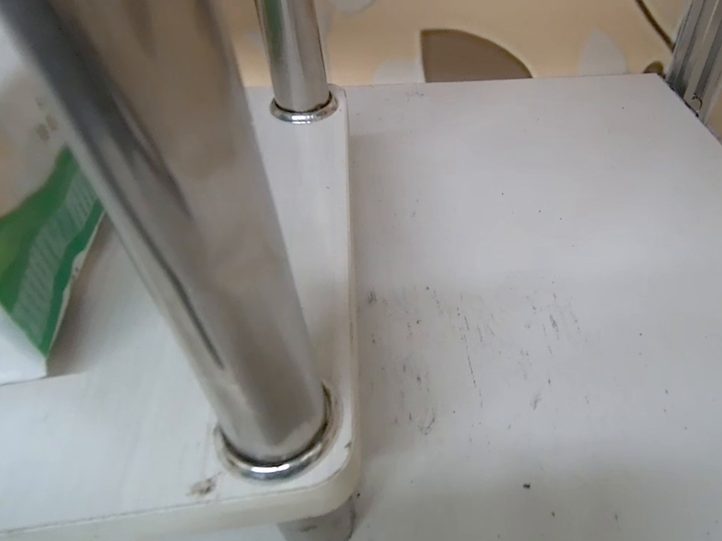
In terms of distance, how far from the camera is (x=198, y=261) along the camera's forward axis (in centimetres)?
8.1

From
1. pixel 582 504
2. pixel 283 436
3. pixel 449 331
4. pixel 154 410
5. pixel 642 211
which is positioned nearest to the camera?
pixel 283 436

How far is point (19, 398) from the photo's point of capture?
0.145 metres

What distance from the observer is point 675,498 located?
0.166 metres

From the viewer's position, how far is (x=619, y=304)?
0.764ft

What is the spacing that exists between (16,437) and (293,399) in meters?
0.076

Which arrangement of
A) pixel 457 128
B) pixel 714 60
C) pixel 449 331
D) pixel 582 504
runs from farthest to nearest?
1. pixel 714 60
2. pixel 457 128
3. pixel 449 331
4. pixel 582 504

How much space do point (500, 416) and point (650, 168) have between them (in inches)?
8.42

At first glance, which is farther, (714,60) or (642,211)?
(714,60)

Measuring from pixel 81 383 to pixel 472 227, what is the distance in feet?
0.657

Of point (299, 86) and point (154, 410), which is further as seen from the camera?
point (299, 86)

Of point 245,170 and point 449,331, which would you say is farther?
point 449,331

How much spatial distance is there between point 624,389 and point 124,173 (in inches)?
7.99

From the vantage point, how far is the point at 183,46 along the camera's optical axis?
0.067m

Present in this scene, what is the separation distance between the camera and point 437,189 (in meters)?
0.310

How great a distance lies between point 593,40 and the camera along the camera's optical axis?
0.408m

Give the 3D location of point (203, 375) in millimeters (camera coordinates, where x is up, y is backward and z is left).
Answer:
(-19, -101, 29)

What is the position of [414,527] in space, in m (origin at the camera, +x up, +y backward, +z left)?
(-0.085, -0.172, -0.020)

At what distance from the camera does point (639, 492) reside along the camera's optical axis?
0.557 feet

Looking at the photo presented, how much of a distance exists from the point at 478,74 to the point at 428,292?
247mm

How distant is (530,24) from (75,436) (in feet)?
1.329

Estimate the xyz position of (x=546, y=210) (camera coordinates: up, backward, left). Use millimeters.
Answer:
(34, -289, -113)

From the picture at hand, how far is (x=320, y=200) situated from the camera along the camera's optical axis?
0.199 metres
